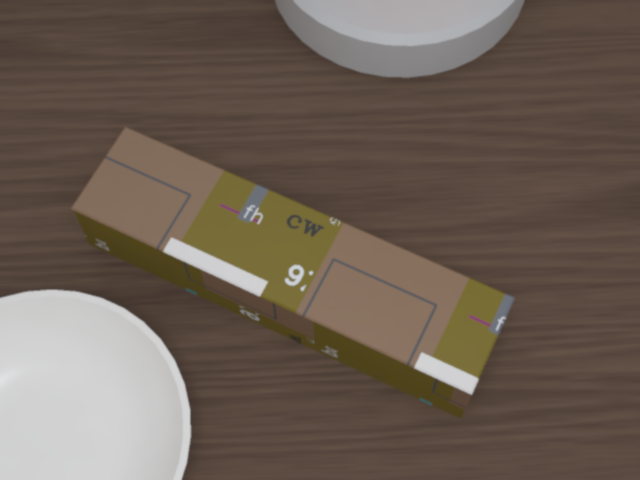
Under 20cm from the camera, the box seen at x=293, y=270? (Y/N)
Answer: N
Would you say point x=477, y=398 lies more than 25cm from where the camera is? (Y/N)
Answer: Y
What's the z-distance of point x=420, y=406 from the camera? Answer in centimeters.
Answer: 44.8
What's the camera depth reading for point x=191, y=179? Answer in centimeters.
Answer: 45.2
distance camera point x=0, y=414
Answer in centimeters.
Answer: 44.5
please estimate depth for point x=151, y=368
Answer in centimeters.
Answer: 43.8
